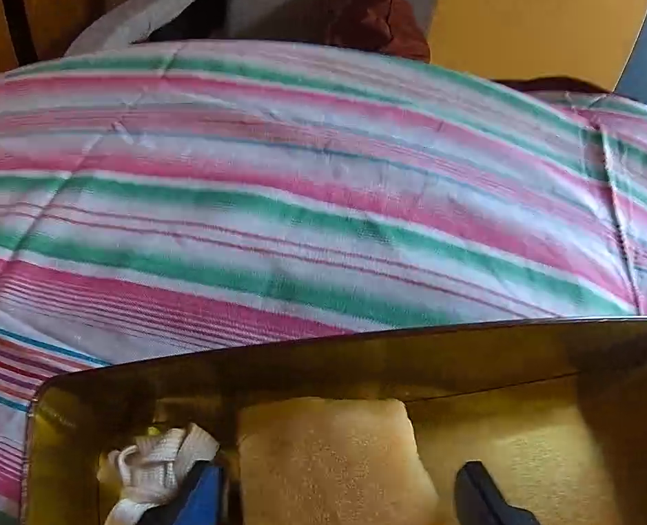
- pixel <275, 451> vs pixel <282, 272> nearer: pixel <275, 451>
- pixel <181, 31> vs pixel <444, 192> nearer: pixel <444, 192>
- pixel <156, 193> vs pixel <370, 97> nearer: pixel <156, 193>
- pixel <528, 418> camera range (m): 0.16
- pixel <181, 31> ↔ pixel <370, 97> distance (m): 0.66
